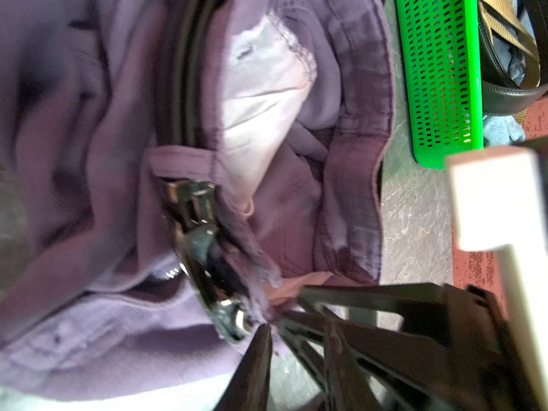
> Compute the x-y correction (tool frame, no approach) needed to point the gripper at the strap @ (178,89). [millimetres] No need to be exact.
50 millimetres left; 85 millimetres up
> Sideways move to line up with the green basket @ (441,71), please. [millimetres] No need to be exact.
184 millimetres right
> Along the tool's up/down axis, how far is the green basket @ (441,71) from the gripper's pointing line? [millimetres] No need to be exact.
97 millimetres up
> remaining TCP advance to the green basket @ (441,71)? [millimetres] No need to be exact.
approximately 273 millimetres
> Could you estimate how far the strap @ (178,89) is from the camera? [millimetres] No need to be exact.
approximately 95 millimetres
